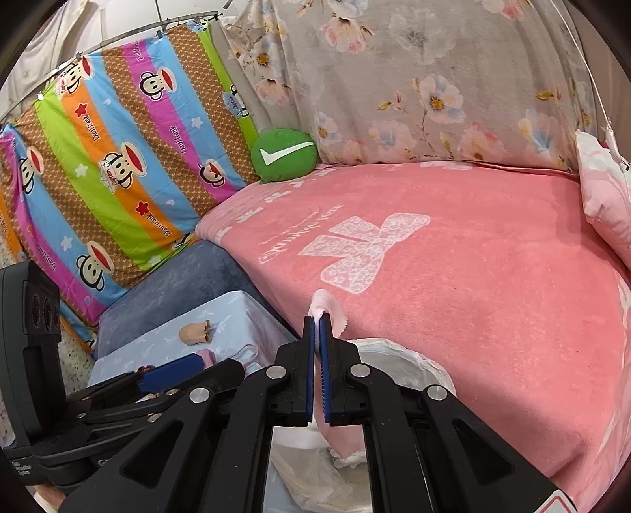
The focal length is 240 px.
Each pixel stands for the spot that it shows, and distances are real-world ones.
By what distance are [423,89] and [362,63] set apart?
244 millimetres

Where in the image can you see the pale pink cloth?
(329, 308)

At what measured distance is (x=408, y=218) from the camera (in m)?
0.525

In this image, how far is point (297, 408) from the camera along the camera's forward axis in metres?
0.066

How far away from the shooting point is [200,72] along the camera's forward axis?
0.832 meters

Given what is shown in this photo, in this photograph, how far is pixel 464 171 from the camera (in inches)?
24.74

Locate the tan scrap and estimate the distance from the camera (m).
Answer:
(195,332), 0.469 m

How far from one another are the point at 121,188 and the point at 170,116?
39.5cm

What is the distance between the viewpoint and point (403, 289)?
0.373 meters

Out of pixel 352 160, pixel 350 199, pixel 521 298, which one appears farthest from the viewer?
pixel 352 160

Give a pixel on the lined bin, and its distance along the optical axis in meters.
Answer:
(406,367), 0.315 meters

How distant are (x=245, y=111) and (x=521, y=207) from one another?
1.293m

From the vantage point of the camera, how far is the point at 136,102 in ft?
2.197

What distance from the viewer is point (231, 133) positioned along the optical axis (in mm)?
1077

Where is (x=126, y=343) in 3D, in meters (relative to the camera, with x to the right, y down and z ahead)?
(-0.661, 0.270, 0.623)

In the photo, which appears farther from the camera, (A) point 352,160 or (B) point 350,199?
(A) point 352,160

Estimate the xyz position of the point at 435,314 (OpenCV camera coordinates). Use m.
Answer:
(0.168, 0.069, 0.312)

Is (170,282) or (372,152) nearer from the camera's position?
(170,282)

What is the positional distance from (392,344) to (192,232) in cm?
111.2

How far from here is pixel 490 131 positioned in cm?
51.8
